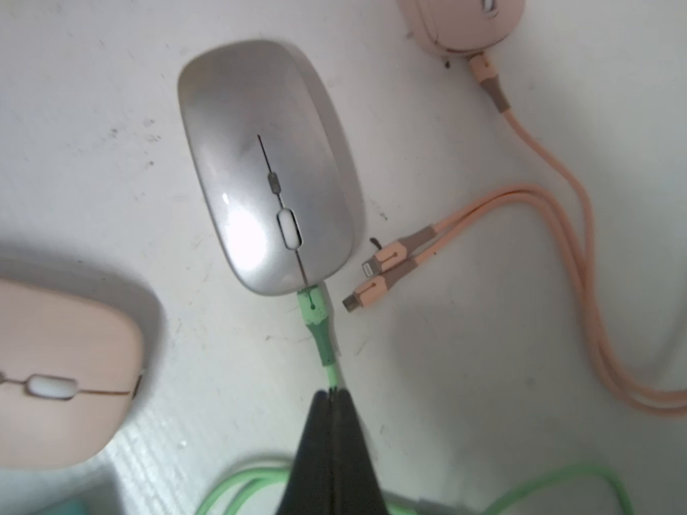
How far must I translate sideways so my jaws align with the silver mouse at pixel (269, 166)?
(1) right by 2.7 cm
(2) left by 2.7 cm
2
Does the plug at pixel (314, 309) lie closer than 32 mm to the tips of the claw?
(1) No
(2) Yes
1
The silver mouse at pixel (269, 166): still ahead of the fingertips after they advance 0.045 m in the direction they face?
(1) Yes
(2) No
1
